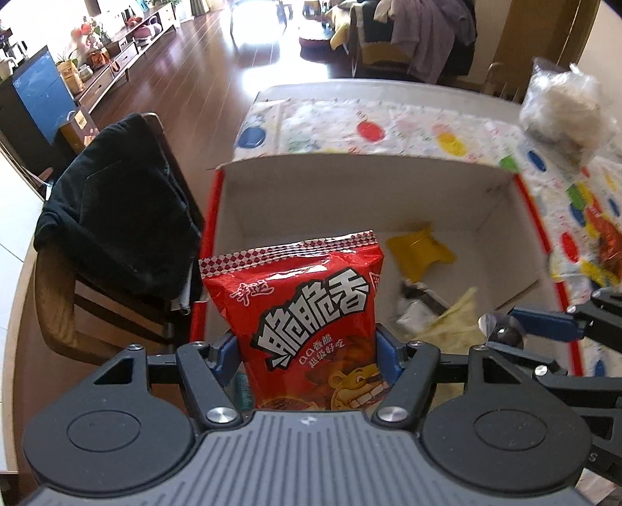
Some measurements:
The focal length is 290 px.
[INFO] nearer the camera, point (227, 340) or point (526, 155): point (227, 340)
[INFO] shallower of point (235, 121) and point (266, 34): point (235, 121)
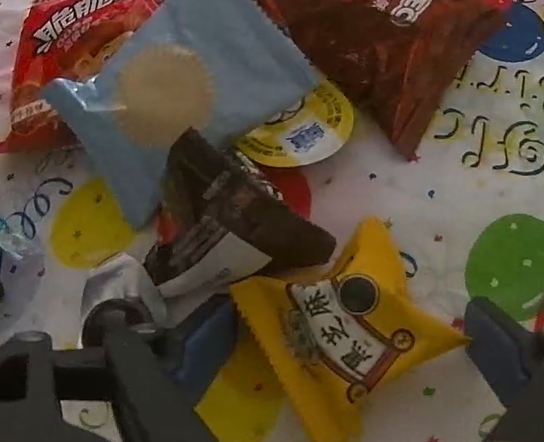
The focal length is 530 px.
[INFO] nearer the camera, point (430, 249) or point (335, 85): point (430, 249)
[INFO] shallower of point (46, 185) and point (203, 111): point (203, 111)
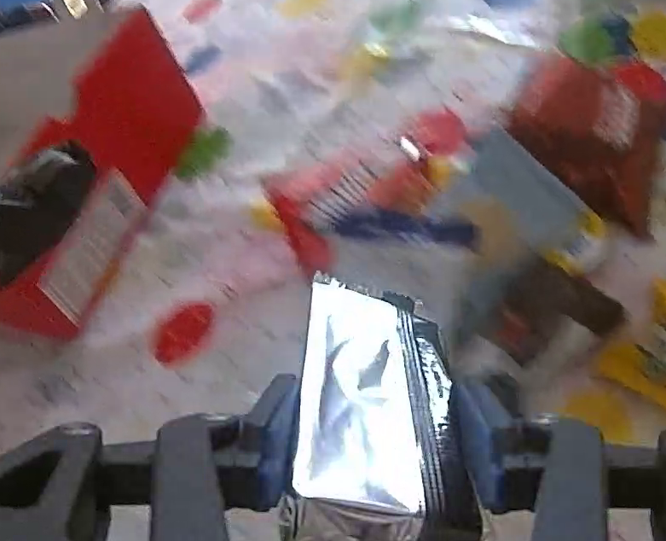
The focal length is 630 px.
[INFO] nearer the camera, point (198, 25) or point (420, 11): point (420, 11)
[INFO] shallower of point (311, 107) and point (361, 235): point (361, 235)
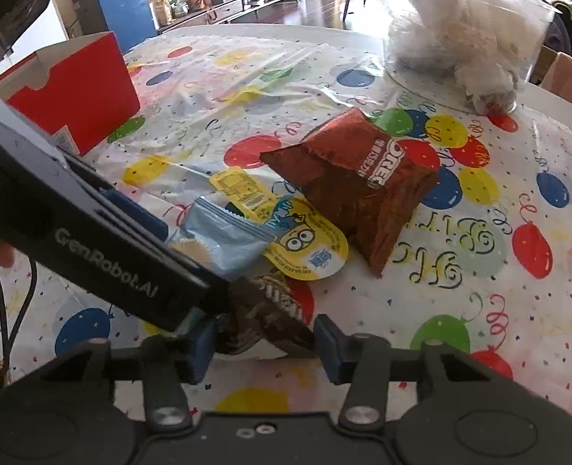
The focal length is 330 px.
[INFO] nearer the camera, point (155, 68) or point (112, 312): point (112, 312)
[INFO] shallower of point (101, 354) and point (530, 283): point (101, 354)
